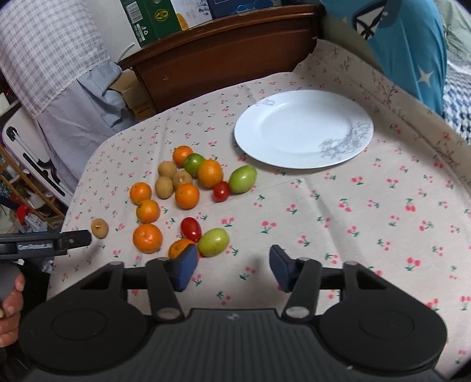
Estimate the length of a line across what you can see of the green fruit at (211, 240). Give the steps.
Actual span ≈ 2.4 cm
Edge pixels: (205, 232), (221, 252)
Span in the image = sqrt((221 - 205)^2 + (252 - 232)^2) = 26 px
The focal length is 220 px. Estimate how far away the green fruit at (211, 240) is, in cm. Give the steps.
Depth = focal length * actual span / span in the image = 220 * 2.4 / 26 = 20.3 cm
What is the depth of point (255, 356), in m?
0.04
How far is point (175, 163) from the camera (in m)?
0.31
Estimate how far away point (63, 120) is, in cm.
53.5
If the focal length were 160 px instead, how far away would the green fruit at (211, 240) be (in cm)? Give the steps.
Depth = focal length * actual span / span in the image = 160 * 2.4 / 26 = 14.8 cm
